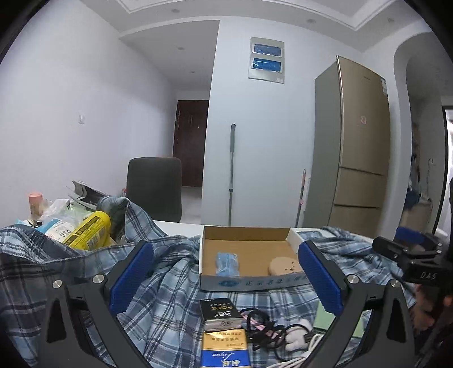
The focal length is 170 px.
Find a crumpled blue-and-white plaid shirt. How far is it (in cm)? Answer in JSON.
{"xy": [170, 283], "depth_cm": 25.3}
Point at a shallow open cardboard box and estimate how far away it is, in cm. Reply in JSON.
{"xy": [246, 283], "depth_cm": 26.0}
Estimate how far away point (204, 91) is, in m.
3.701
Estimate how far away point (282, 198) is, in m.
1.499
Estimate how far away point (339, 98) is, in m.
0.853
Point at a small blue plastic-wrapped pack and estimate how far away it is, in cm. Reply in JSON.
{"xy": [227, 263], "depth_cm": 30.2}
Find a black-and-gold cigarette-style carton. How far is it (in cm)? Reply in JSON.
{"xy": [222, 314], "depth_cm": 17.7}
